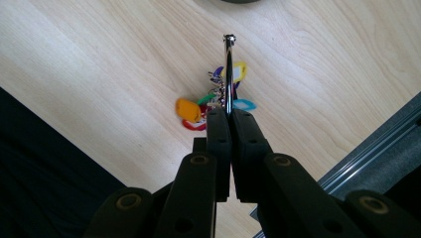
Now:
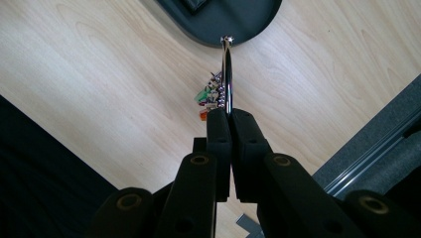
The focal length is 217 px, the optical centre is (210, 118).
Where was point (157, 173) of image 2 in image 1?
[159, 156]
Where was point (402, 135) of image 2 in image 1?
[415, 123]
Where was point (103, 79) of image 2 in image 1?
[92, 40]
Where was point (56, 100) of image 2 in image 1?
[33, 66]
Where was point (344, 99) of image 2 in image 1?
[383, 72]
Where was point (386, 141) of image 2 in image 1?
[398, 129]
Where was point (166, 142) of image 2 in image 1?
[170, 120]
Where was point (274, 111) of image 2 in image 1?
[300, 84]
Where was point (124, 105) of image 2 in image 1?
[119, 73]
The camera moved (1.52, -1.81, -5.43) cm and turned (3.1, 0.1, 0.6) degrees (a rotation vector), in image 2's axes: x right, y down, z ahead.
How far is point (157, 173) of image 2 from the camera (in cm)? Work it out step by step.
In image 1: (159, 156)
Lens distortion: small
Without the rotation = (159, 156) rotated by (-3.1, -0.1, -0.6) degrees = (158, 169)
Parallax in y = 169 - 173 = -4 px, too small to triangulate
Depth by eye ≈ 32.6 cm
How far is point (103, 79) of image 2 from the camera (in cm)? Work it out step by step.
In image 1: (92, 40)
Lens distortion: small
Without the rotation = (92, 40) rotated by (-3.1, -0.1, -0.6) degrees = (93, 54)
Parallax in y = 54 - 79 = -25 px
Pixels from centre = 54 - 118 = -64 px
Depth = (focal length · move down - pixels from centre · move ahead) / parallax = (217 · (-1.81) - (-64) · (-5.43)) / (-25) = (-392.77 - 347.52) / (-25) = -740.29 / (-25) = 29.6 cm
